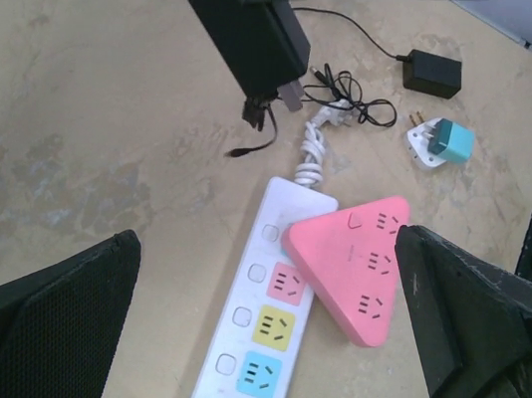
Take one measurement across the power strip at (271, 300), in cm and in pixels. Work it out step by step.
Real size ≈ 7.7 cm
Opposite edges: (232, 286), (308, 313)
Apparent size = √((308 − 232)² + (313 − 286)²) = 81 px
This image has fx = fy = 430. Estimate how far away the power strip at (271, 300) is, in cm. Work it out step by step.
Distance = focal length × real size ÷ apparent size = 430 × 7.7 ÷ 81 = 40.9 cm
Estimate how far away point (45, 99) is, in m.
0.458
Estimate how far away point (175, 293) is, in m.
0.414
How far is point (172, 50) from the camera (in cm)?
51.8
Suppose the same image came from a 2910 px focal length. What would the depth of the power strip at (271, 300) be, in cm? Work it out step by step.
Distance = focal length × real size ÷ apparent size = 2910 × 7.7 ÷ 81 = 276.6 cm
